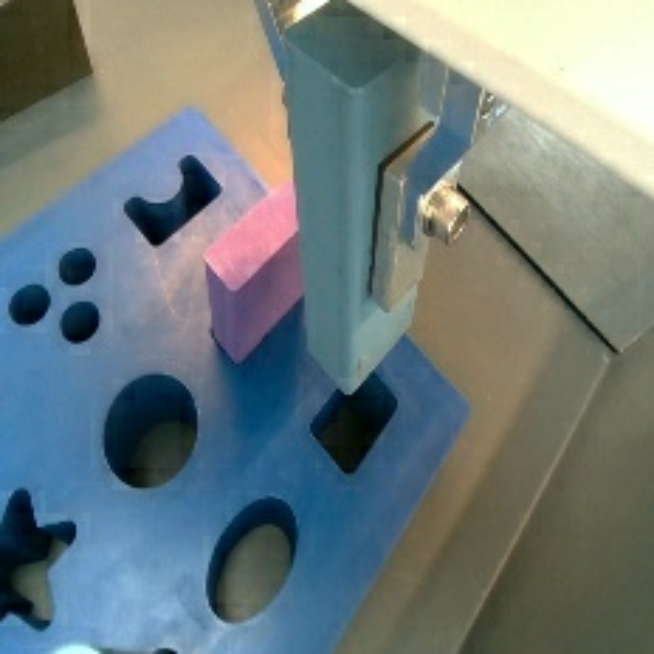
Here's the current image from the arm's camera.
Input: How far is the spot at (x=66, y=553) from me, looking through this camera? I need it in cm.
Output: 18.3 cm
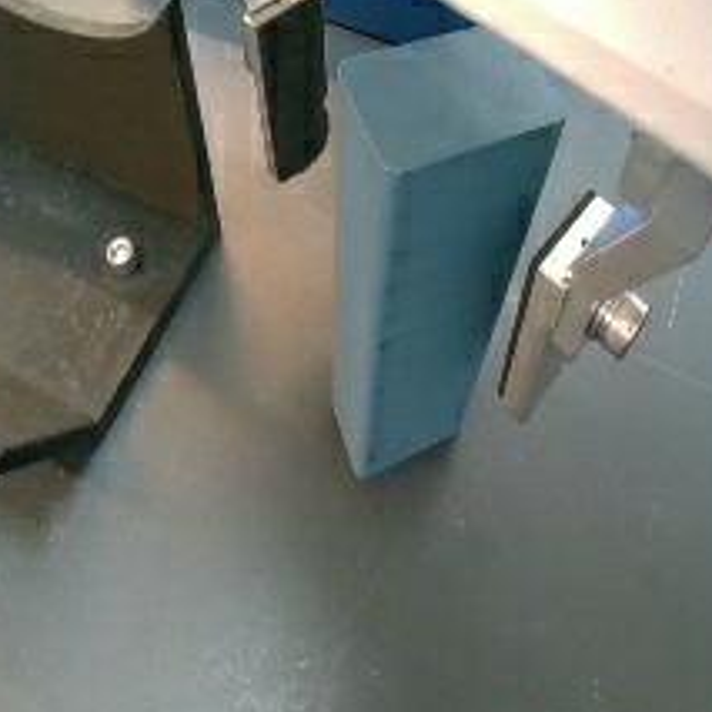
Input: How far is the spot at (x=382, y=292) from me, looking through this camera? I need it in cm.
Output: 11.0 cm
